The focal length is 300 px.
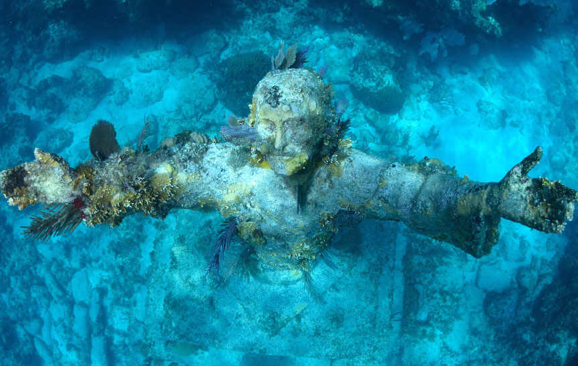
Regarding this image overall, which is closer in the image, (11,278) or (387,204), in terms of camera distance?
(387,204)

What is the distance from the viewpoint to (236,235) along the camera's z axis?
4.43 meters

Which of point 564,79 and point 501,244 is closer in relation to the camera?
point 501,244

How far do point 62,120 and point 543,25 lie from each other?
784 inches

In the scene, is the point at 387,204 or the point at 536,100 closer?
the point at 387,204

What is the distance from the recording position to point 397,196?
3.72 m

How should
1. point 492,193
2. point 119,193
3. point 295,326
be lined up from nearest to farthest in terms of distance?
point 492,193 < point 119,193 < point 295,326

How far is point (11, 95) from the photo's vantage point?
1335 centimetres

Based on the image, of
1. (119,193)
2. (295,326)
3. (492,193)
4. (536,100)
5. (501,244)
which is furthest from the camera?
(536,100)

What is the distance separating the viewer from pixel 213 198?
4074 mm

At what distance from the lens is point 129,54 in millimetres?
12529

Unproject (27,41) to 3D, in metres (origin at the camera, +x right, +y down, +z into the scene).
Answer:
(-11.41, -6.16, 13.30)

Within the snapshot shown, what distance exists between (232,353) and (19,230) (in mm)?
10918

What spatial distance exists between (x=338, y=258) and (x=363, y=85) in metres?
6.51

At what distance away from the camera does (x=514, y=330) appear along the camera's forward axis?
899cm

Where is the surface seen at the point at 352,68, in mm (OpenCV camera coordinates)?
(2272, -4102, 10866)

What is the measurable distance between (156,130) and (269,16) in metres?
6.34

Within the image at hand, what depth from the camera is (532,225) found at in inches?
97.0

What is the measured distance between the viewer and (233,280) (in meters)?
6.56

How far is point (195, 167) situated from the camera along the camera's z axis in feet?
13.0

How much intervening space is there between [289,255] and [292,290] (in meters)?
2.13

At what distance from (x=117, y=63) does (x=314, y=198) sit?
12375 mm

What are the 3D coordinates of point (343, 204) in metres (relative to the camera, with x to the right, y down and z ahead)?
(0.71, 0.29, 4.01)
